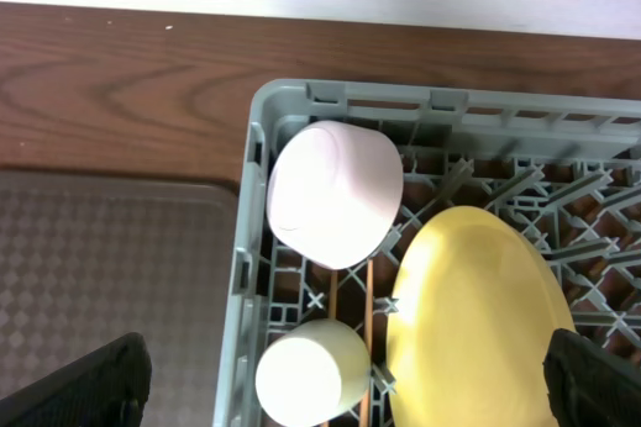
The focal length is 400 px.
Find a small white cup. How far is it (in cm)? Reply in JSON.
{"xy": [314, 364], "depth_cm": 25.5}
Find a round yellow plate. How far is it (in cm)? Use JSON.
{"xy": [479, 316], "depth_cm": 24.7}
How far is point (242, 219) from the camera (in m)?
0.283
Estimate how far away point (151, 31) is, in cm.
43.0
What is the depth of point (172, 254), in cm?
37.5
